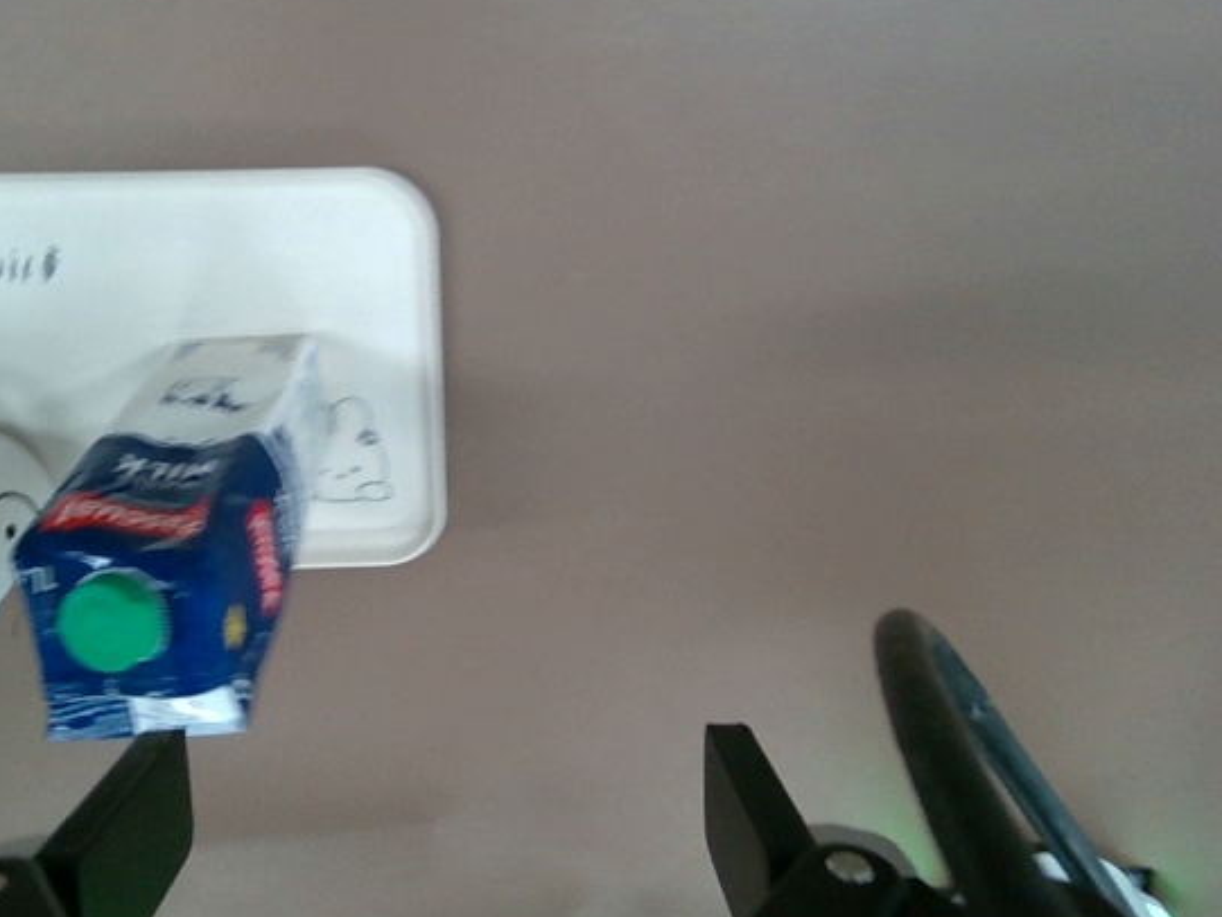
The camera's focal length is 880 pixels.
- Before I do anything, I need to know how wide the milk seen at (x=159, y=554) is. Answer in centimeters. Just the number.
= 9.7
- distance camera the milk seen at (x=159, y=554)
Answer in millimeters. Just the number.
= 278
